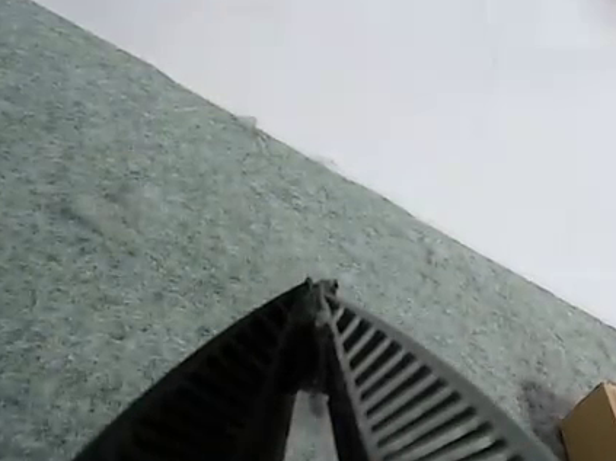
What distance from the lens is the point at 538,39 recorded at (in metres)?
0.42

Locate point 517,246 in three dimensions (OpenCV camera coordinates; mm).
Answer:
(163, 12, 502)

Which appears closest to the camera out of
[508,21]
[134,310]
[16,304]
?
[16,304]

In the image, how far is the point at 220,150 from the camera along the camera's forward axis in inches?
16.77

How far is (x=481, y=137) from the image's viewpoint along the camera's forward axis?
1.504 feet

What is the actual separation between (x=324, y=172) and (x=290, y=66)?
7.9 centimetres

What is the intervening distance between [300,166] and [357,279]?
10.9 cm

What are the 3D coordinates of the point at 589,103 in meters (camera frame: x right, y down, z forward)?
(0.191, -0.086, 0.435)

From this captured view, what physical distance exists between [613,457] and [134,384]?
238 mm

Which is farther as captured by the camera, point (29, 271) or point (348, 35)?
point (348, 35)

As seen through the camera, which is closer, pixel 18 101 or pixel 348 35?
pixel 18 101

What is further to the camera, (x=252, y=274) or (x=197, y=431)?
(x=252, y=274)

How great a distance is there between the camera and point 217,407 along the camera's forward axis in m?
0.10

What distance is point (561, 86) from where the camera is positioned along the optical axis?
0.43 m

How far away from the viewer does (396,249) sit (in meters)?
0.44

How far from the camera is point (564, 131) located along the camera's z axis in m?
0.45

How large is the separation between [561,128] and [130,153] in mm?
287

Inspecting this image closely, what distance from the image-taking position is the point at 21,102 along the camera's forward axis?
36.1cm

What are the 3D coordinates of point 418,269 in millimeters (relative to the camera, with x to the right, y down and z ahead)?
(74, 26, 437)

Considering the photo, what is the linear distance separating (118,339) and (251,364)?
6.84 inches

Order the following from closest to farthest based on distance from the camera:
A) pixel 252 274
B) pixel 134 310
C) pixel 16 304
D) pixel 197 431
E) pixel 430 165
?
1. pixel 197 431
2. pixel 16 304
3. pixel 134 310
4. pixel 252 274
5. pixel 430 165

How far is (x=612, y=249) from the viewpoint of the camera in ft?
1.62
